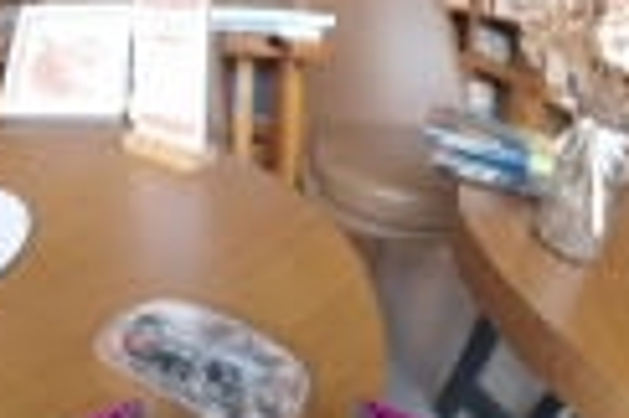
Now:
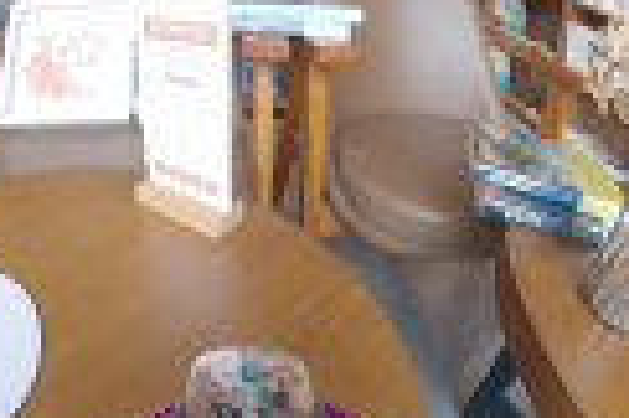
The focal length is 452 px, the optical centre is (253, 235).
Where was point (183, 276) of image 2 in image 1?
[158, 194]
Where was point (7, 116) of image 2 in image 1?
[10, 107]
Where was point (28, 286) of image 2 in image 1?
[20, 194]
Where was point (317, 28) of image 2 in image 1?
[293, 29]
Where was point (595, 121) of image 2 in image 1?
hidden
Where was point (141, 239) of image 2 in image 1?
[125, 172]
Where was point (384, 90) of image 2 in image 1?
[359, 101]
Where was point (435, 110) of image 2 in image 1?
[408, 122]
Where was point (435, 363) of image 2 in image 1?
[410, 364]
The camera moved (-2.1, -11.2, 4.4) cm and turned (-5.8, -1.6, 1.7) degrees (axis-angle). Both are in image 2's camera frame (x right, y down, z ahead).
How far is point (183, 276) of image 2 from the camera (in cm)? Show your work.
In image 1: (158, 194)
Lens distortion: small
Without the rotation = (158, 194) rotated by (5.8, 1.6, -1.7) degrees = (168, 150)
Parallax in y = 150 - 276 = -126 px
Pixels from centre = 150 - 235 = -85 px
Depth = (focal length * move down - pixels from centre * move ahead) / parallax = (452 * (-11.2) - (-85) * 4.4) / (-126) = (-5062.4 - (-374)) / (-126) = -4688.4 / (-126) = 37.2 cm
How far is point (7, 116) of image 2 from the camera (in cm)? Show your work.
In image 1: (10, 107)
Lens distortion: too large to triangulate
Depth by eye ~ 82.9 cm
